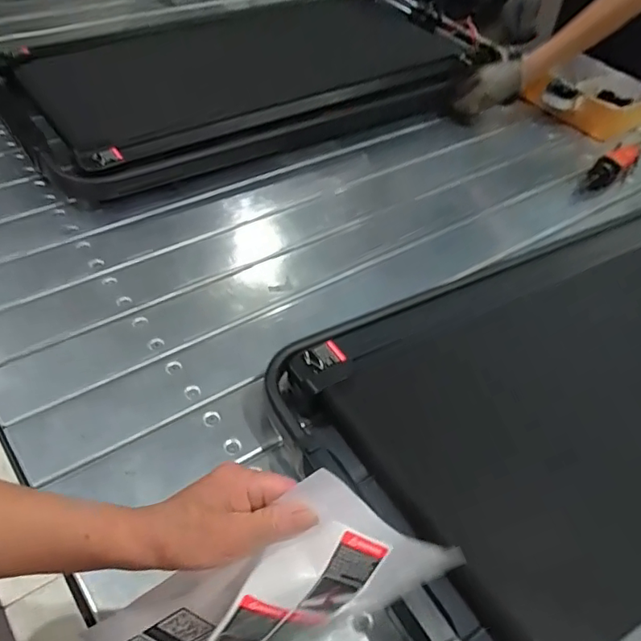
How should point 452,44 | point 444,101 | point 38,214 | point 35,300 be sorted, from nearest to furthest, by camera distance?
point 35,300, point 38,214, point 444,101, point 452,44

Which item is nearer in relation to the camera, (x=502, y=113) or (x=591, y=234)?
(x=591, y=234)

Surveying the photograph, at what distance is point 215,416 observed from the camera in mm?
695

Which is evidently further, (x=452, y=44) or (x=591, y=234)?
(x=452, y=44)

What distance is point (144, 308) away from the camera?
0.820 metres

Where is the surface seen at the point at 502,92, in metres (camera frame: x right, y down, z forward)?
(0.403, -0.505, 1.395)

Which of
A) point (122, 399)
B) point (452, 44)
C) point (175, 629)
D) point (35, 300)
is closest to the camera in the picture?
point (175, 629)

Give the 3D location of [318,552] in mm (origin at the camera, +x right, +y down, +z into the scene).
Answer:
(-3, 150, 332)

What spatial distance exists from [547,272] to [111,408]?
672 mm

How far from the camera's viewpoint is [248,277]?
3.013 feet

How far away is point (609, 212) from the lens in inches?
48.49

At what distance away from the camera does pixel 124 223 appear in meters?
0.964

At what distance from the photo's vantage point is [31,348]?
731 millimetres

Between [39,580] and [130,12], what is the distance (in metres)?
1.744

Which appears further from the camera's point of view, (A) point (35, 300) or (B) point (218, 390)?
(A) point (35, 300)

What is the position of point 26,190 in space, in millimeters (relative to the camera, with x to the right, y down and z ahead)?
(-550, -234, 996)

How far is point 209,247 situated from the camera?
95.4 cm

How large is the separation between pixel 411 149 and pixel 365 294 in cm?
53.8

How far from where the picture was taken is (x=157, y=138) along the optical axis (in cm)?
104.3

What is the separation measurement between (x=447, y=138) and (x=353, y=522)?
47.43 inches

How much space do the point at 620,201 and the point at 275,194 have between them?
28.72 inches

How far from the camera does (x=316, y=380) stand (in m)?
0.676

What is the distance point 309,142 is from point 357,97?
0.191m
